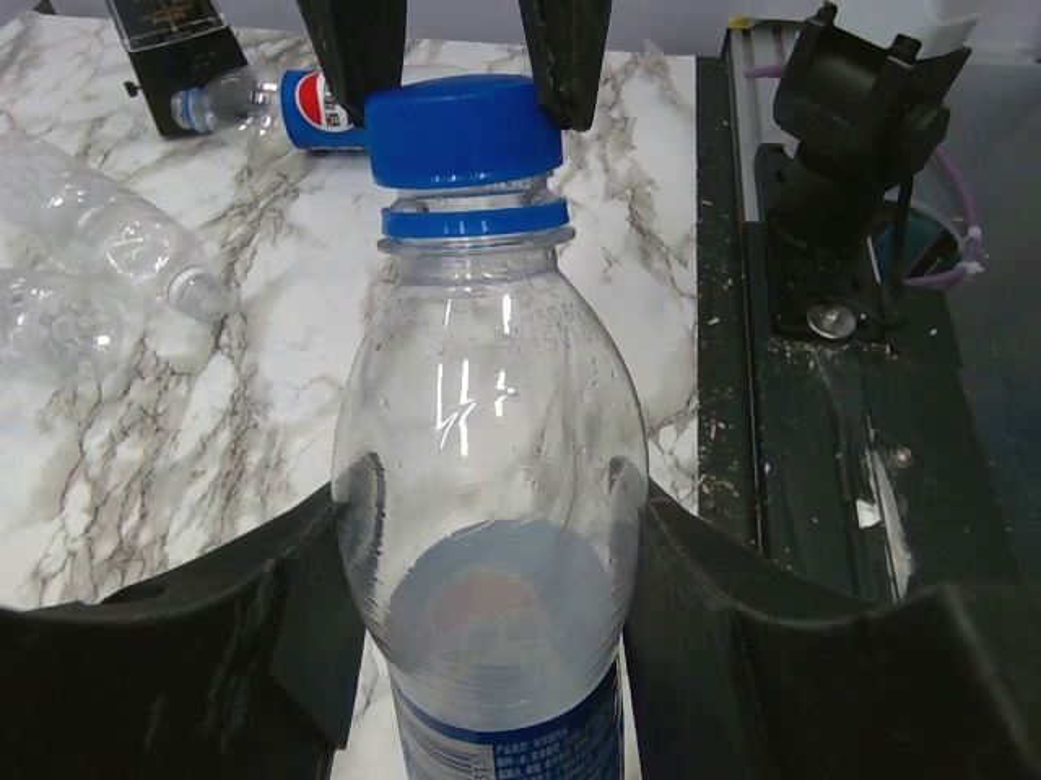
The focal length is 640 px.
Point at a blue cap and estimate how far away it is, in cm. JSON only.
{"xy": [461, 130], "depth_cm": 8.5}
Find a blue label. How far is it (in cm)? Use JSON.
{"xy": [576, 746], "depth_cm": 11.4}
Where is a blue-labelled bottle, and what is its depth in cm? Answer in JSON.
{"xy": [490, 462], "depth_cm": 9.6}
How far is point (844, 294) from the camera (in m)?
0.415
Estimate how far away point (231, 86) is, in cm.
48.8
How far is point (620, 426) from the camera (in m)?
0.109
